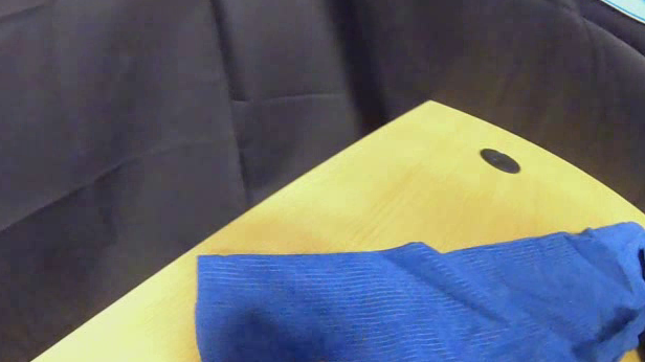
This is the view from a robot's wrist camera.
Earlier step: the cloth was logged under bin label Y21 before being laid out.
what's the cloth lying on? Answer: a light yellow wood-look tabletop
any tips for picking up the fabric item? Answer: Pinch a raised fold and lift slowly so the soft fabric doesn't slip or drag.
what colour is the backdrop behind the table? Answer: dark grey to black
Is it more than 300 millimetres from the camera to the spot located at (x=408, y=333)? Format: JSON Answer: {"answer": false}
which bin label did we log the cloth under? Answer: It was logged under bin label Y21.
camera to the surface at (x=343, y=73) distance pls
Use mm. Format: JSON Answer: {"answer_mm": 594}
